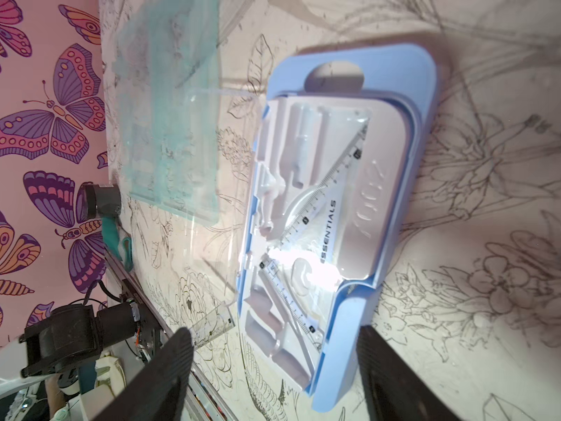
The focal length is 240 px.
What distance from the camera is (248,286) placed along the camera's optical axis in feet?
0.636

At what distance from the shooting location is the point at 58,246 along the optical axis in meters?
0.598

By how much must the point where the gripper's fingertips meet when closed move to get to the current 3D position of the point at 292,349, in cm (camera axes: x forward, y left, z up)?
(7.4, -1.0, -4.3)

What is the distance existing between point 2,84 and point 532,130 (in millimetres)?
821

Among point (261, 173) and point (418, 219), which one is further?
point (261, 173)

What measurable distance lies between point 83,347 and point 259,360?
1.095 feet

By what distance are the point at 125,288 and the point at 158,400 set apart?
1.765ft

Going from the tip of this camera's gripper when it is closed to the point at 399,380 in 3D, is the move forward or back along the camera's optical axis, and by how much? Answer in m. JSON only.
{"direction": "back", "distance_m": 0.027}

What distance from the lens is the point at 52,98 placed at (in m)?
0.538

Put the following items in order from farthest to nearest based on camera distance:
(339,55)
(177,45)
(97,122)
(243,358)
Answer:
(97,122) → (177,45) → (243,358) → (339,55)

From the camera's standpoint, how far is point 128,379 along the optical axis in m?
0.590

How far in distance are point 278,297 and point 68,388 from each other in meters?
1.113

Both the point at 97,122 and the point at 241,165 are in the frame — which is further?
the point at 97,122

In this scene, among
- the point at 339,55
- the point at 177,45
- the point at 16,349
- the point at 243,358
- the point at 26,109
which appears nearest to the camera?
the point at 339,55

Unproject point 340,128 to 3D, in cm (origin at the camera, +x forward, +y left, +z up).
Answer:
(12.7, -3.2, 4.1)

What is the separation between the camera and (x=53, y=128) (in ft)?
1.799

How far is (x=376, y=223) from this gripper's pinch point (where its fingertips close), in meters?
0.069

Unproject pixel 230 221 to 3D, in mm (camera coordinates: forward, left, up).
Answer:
(234, 51, -10)

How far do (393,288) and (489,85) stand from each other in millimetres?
97

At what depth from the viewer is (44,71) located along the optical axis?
0.521m

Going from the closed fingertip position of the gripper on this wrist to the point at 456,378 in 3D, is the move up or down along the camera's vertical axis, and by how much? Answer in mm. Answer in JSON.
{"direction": "down", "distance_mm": 26}

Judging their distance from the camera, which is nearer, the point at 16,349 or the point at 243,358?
the point at 243,358

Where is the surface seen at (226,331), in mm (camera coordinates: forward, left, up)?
(257, 59, -123)

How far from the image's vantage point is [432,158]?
0.116m

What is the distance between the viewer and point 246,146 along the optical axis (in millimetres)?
207

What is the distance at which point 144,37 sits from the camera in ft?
1.119

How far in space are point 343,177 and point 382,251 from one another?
40 mm
